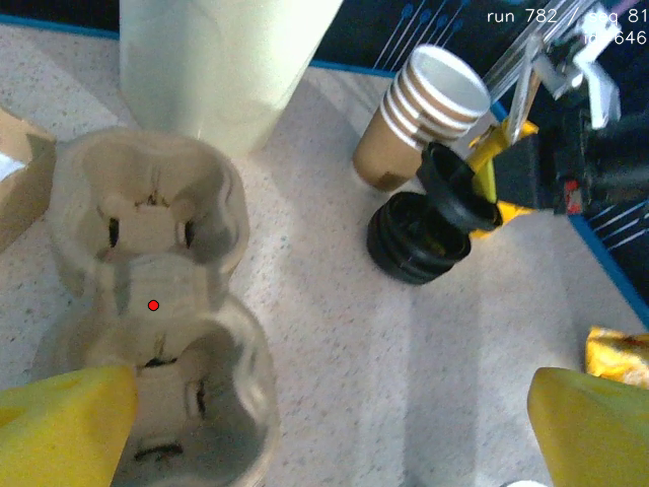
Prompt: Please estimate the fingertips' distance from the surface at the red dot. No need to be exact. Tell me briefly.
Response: About 14 cm straight-line.

